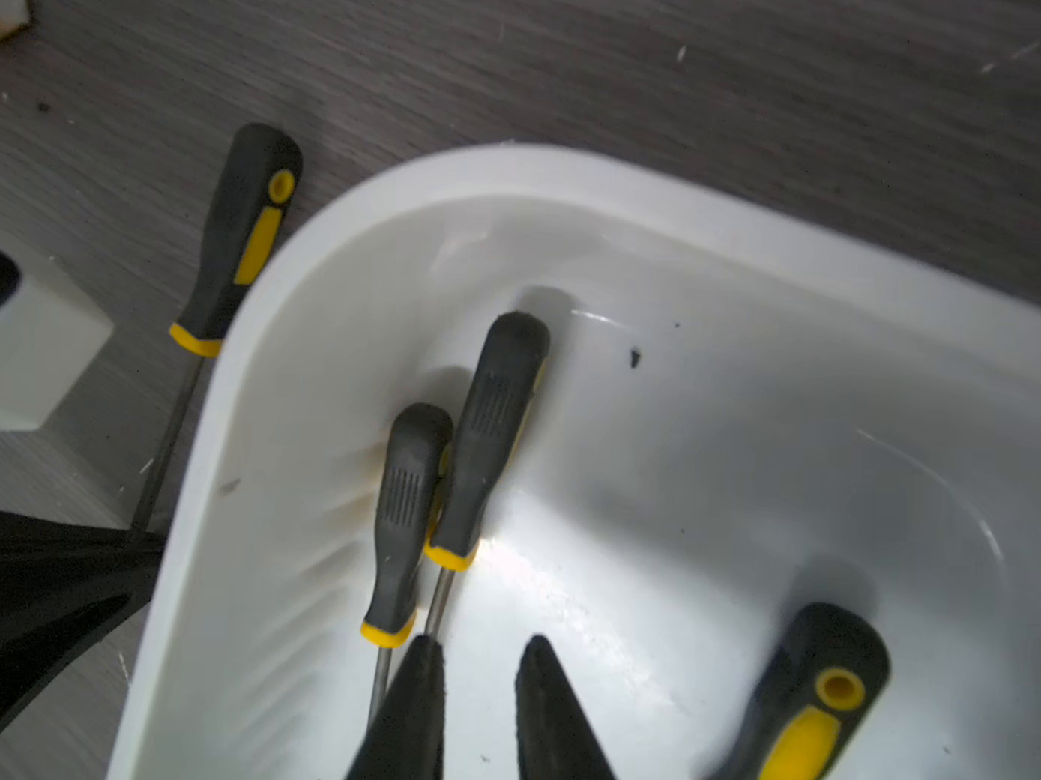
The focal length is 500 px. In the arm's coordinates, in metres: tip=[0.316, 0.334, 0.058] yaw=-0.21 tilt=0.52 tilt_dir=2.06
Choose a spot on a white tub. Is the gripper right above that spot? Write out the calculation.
White tub: pixel (868, 437)
Going straight down, the gripper lands at: (546, 566)
Offset right in the image ≈ 0.069 m
Offset up in the image ≈ 0.037 m
Image right, in the arm's axes = (cos(yaw), sin(yaw)) = (cos(-0.21), sin(-0.21)) = (0.978, -0.208)
Image up, in the arm's axes = (-sin(yaw), cos(yaw)) = (0.208, 0.978)
Move = offset right × image right + offset up × image up = 0.069 × (0.978, -0.208) + 0.037 × (0.208, 0.978) = (0.075, 0.022) m
Goal = tip + move = (0.316, 0.334) + (0.075, 0.022) = (0.391, 0.356) m
Length of the move = √(0.075² + 0.022²) = 0.078 m
Lined up (within 0.02 m)? 0.078 ≥ 0.02, so no
